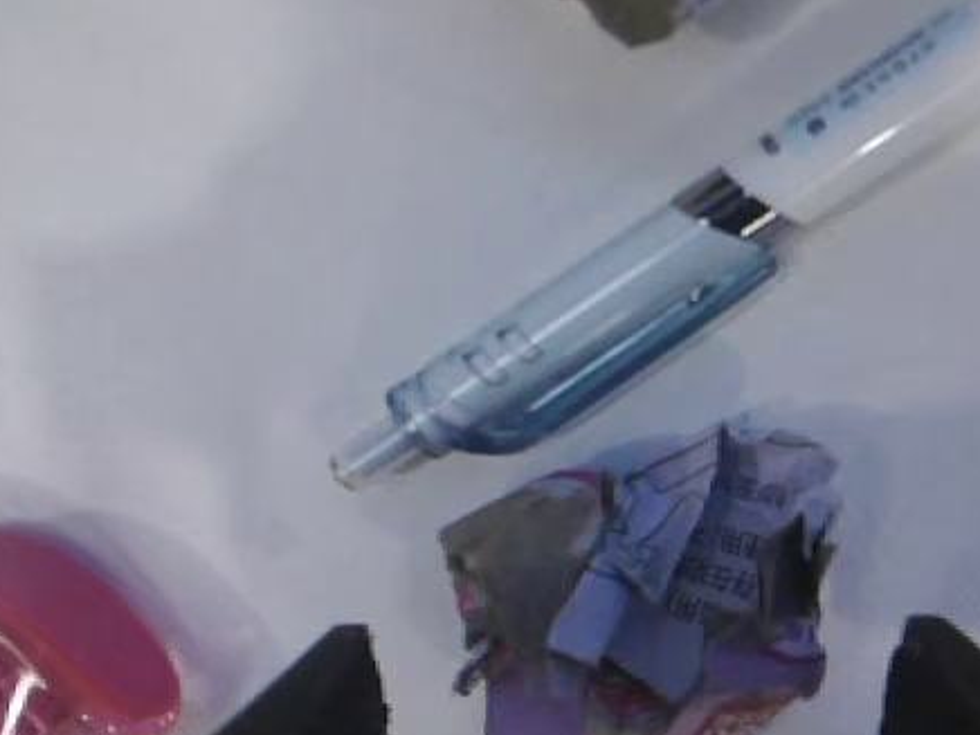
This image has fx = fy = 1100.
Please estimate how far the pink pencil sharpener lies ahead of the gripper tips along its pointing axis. 1.2 cm
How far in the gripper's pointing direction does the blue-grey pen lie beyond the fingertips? 2.3 cm
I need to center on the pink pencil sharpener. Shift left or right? Left
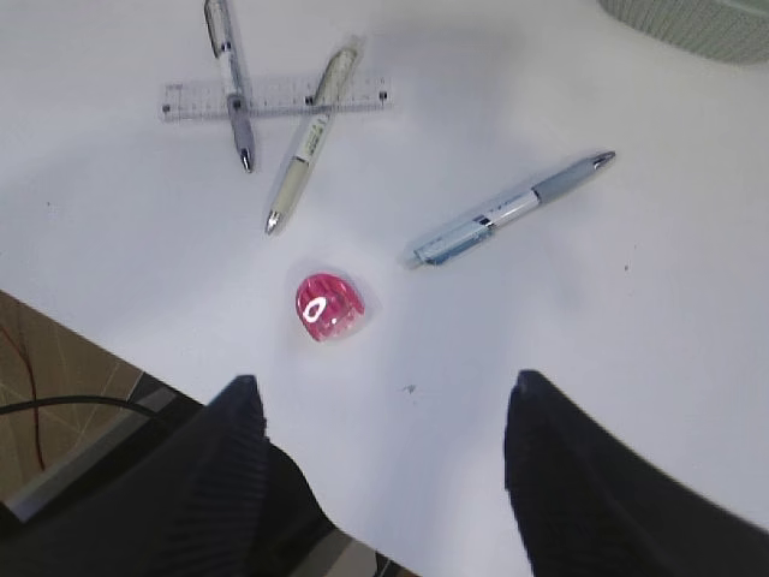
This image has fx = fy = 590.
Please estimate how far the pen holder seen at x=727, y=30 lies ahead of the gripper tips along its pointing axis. 24.6 cm
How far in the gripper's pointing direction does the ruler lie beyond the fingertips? 31.8 cm
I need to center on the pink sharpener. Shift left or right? Left
